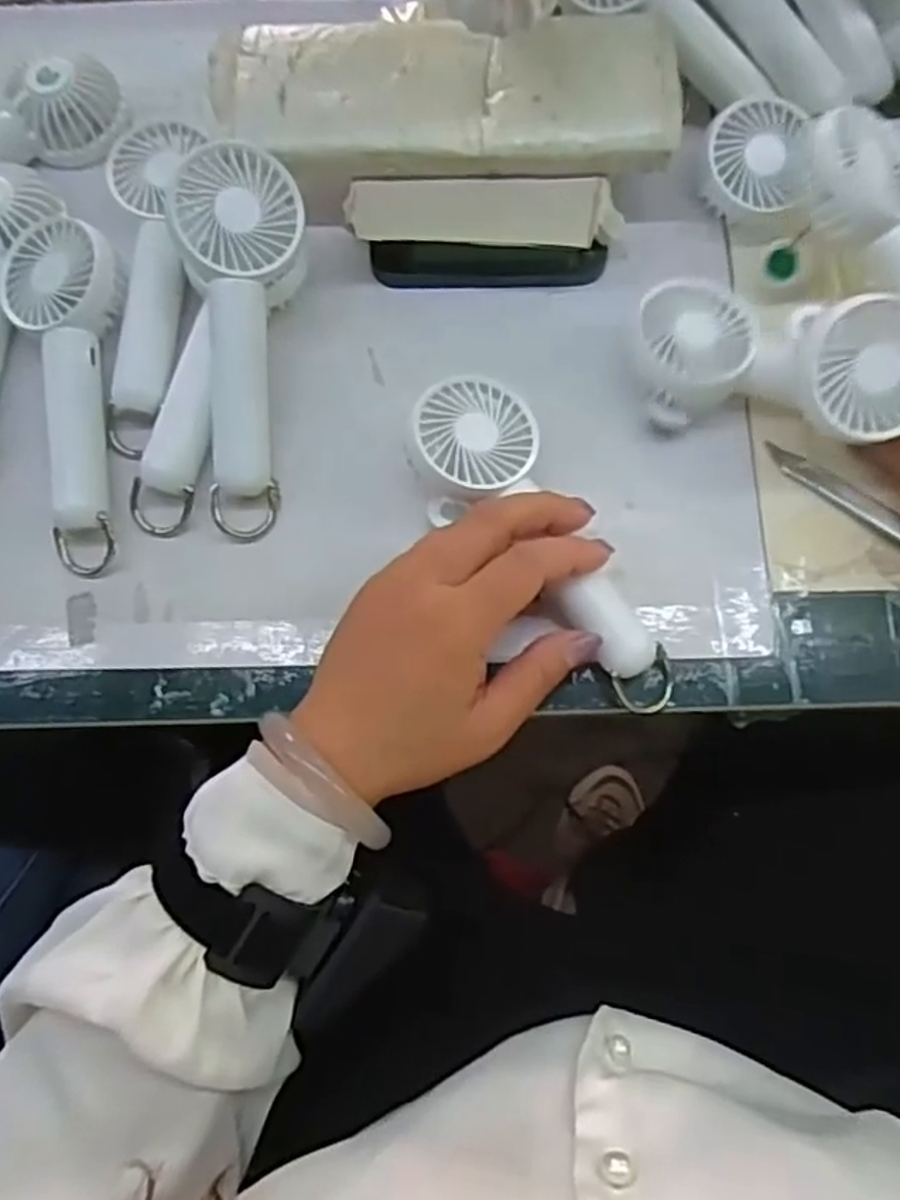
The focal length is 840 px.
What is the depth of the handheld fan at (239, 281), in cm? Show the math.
Edge pixels: (234, 139), (234, 538)
True span ≈ 17.9 cm
Span in the image = 538 - 139 = 399 px
Distance = focal length · true span / span in the image = 840 · 17.9 / 399 = 37.7 cm
